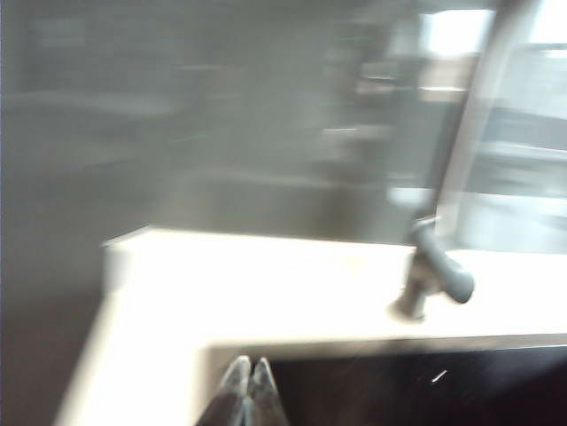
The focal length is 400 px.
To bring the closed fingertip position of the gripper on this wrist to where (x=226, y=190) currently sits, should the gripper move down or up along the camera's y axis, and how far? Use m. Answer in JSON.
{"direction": "up", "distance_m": 0.066}

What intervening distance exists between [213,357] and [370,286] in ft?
0.80

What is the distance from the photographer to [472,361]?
1.413 feet

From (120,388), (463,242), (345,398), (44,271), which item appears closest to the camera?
(120,388)

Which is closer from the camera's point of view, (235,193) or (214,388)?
(214,388)

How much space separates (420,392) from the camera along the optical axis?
42.4 cm

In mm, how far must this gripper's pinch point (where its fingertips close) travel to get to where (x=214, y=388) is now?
256

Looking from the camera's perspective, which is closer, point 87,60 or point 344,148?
point 87,60

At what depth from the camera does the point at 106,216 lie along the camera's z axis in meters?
0.46

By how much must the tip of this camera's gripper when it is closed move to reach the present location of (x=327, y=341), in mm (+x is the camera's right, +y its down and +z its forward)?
(46, 90, 311)

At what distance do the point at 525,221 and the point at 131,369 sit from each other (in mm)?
554

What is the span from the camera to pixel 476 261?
56.8 cm

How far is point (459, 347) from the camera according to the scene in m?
0.43

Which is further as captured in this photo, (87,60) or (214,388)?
(87,60)

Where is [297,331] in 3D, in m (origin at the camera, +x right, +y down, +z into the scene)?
(0.006, 0.124, 0.425)

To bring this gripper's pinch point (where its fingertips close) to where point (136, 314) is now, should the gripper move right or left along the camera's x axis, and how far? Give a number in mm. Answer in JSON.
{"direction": "left", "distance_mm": 151}

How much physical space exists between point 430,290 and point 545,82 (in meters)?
0.33

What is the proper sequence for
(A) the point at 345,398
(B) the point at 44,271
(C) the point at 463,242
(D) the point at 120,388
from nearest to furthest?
(D) the point at 120,388
(A) the point at 345,398
(B) the point at 44,271
(C) the point at 463,242

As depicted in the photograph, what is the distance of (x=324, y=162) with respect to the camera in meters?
0.49

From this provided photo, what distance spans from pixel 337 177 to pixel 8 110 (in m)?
0.36

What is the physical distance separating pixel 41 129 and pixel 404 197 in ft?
1.41

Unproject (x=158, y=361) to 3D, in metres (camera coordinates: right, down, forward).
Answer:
(-0.116, 0.129, 0.353)

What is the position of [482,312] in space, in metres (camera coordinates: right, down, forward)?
(0.248, 0.128, 0.524)

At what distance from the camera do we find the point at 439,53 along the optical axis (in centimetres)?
48.2

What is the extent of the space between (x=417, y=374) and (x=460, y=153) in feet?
0.78

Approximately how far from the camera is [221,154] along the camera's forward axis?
46.5 cm

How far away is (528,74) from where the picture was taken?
523mm
